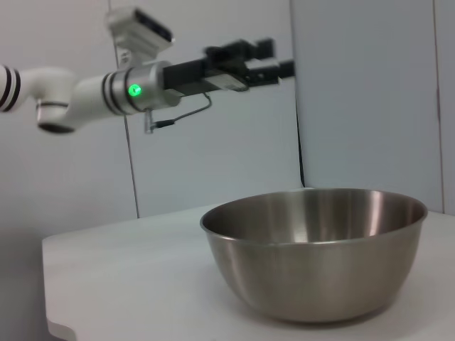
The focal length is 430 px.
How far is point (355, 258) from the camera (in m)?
0.35
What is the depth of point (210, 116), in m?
0.95
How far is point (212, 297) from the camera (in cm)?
46.9
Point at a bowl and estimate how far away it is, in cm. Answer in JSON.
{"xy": [307, 255], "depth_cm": 34.9}
